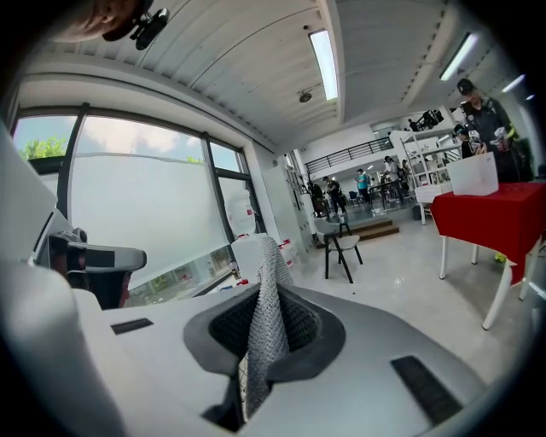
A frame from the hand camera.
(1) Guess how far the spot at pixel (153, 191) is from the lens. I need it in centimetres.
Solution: It's 104.6cm away.
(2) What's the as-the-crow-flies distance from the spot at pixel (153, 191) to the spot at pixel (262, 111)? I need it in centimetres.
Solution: I'd say 217.7cm.
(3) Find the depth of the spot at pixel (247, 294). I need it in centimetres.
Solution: It's about 8.4cm away.
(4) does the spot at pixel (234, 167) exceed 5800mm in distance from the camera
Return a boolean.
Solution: False
